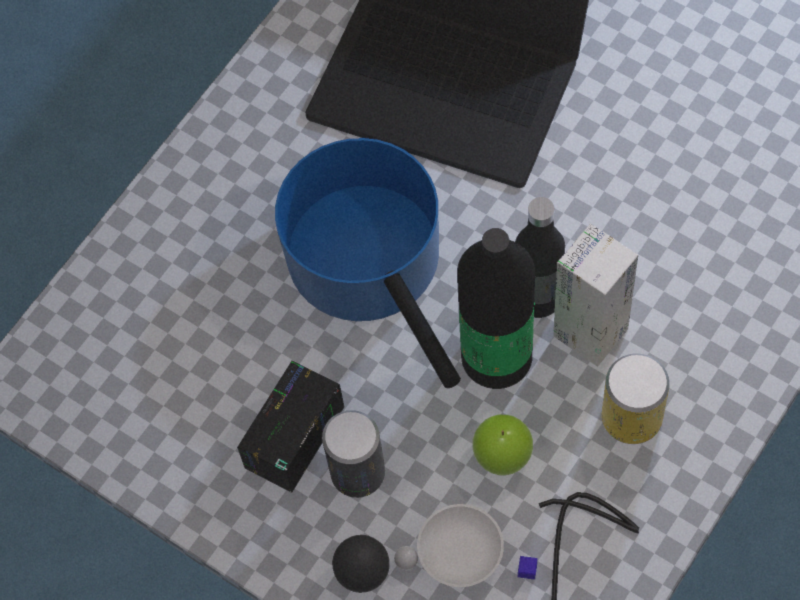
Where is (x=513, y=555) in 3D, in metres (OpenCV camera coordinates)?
(0.133, 0.300, 2.239)

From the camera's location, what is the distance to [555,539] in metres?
2.240

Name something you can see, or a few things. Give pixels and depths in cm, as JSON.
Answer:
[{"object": "bottle", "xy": [543, 253], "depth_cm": 222.9}, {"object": "box", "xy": [290, 426], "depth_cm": 224.6}]

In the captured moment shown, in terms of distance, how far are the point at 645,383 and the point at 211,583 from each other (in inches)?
36.75

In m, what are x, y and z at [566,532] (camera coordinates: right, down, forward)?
(0.196, 0.274, 2.248)

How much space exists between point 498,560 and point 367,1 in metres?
0.807

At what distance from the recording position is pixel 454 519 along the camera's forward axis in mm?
2251

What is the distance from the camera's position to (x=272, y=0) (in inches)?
130.72

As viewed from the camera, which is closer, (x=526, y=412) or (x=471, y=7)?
(x=526, y=412)

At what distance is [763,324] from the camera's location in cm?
235.1

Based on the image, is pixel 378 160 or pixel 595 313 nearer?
pixel 595 313

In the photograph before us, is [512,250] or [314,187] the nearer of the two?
[512,250]

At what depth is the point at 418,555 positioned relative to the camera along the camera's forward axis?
221.9 cm

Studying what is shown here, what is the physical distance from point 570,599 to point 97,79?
1467mm

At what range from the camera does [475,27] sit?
2.544 meters

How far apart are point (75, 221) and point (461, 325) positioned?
1.113 meters

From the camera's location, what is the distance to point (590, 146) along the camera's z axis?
2472 millimetres

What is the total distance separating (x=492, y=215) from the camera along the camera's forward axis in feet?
7.989
